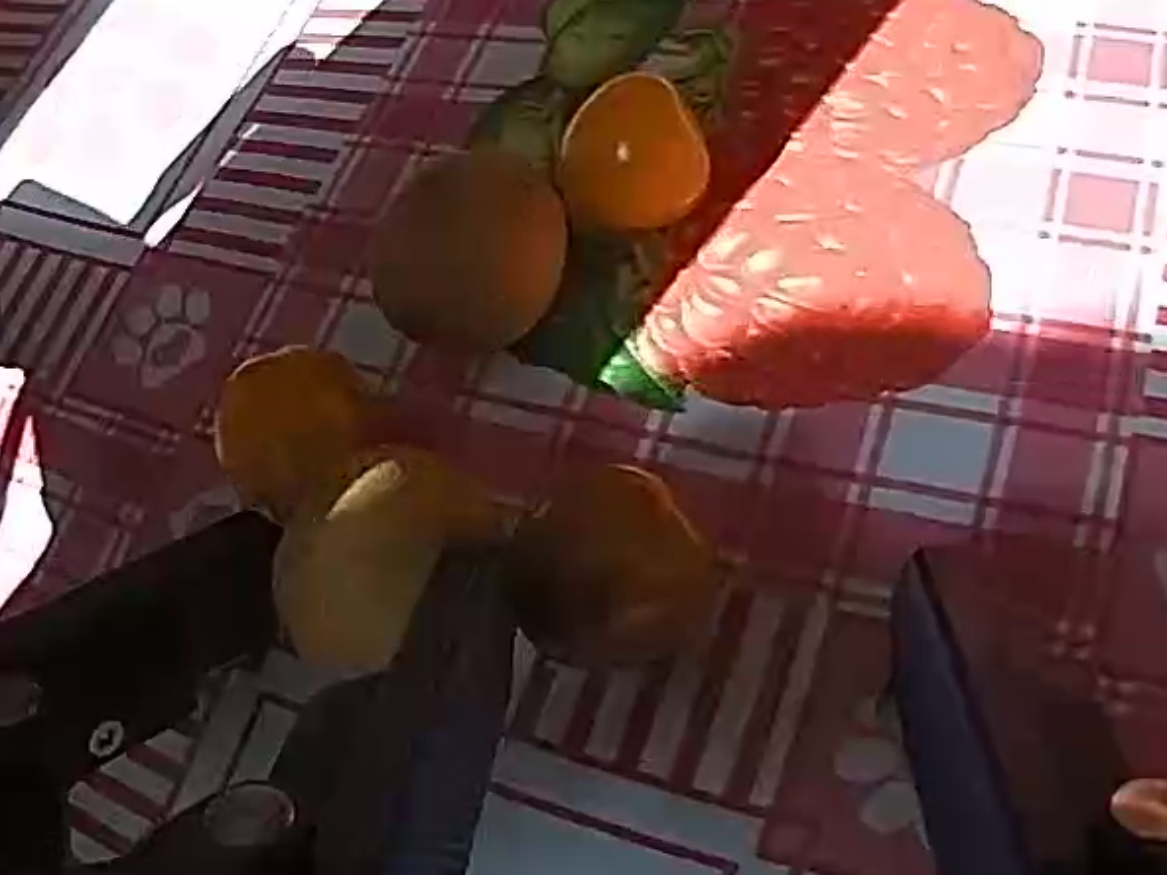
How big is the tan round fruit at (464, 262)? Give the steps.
Physical size ≈ 2.6 cm
Opposite edges: (448, 348), (488, 147)
Size in the image = sqrt((488 - 448)^2 + (348 - 147)^2) = 205 px
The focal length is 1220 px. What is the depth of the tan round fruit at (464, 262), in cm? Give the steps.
Distance = focal length * physical size / size in the image = 1220 * 2.6 / 205 = 15.5 cm
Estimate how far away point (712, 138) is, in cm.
17.3
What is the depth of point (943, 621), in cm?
10.5
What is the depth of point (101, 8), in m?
0.233
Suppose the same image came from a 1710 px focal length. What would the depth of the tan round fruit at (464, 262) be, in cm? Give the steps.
Distance = focal length * physical size / size in the image = 1710 * 2.6 / 205 = 21.7 cm
